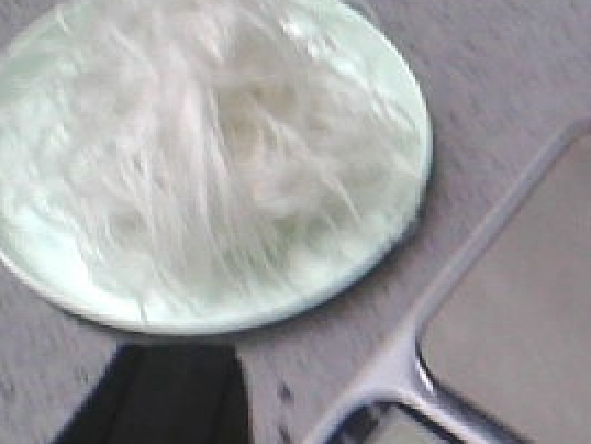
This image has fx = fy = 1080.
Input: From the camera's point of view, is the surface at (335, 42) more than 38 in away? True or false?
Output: false
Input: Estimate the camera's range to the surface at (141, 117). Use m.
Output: ~0.390 m
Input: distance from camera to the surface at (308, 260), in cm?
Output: ~41.9 cm
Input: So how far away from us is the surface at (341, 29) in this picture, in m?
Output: ~0.483 m
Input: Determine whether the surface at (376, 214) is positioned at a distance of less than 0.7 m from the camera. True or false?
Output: true
